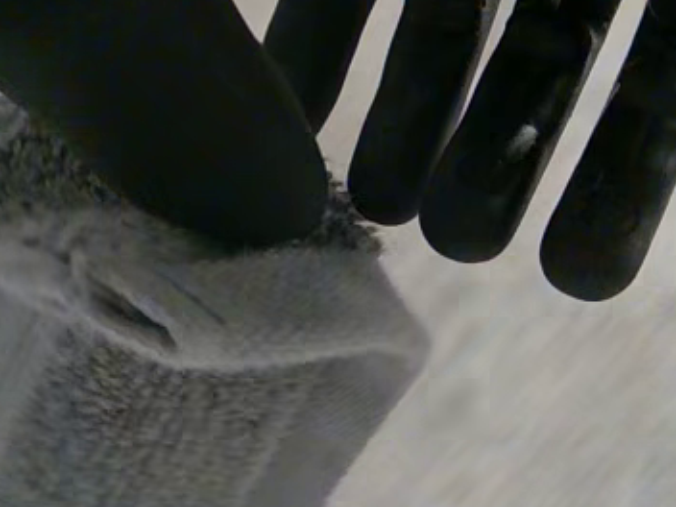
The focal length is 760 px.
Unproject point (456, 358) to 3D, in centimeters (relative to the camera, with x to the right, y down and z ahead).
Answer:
(9.2, 8.2, 58.7)

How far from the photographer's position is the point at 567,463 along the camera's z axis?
553 mm

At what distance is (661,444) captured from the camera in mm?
551

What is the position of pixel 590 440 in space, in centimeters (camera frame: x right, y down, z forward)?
(19.0, 14.1, 55.7)

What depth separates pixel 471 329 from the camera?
592 mm

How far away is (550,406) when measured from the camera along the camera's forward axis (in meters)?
0.568

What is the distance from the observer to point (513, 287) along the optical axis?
59.9 centimetres

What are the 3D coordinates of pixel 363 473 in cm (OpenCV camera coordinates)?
(2.0, 16.6, 56.7)

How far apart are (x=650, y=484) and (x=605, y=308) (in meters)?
0.136

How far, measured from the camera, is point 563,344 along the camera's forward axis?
58.1 centimetres

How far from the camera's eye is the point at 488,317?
59.4 cm

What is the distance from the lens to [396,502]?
0.557 meters

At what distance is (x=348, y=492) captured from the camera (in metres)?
0.564
